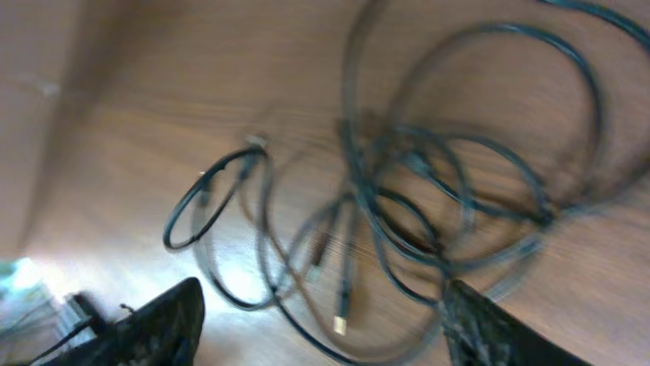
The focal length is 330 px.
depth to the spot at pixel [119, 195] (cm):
52
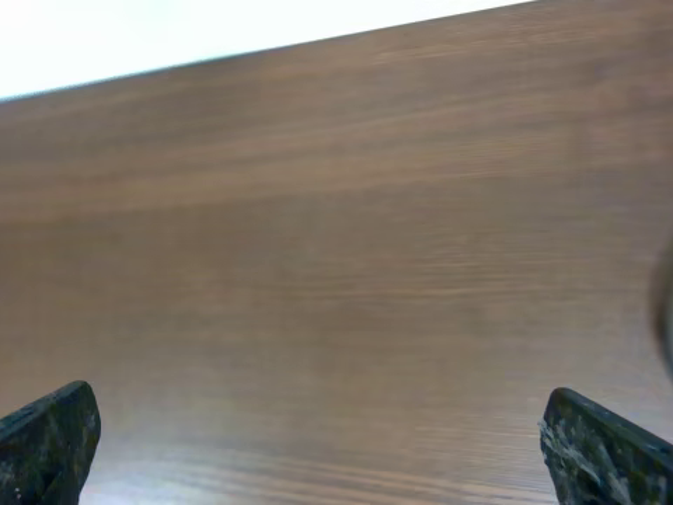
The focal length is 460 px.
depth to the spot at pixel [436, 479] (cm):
37
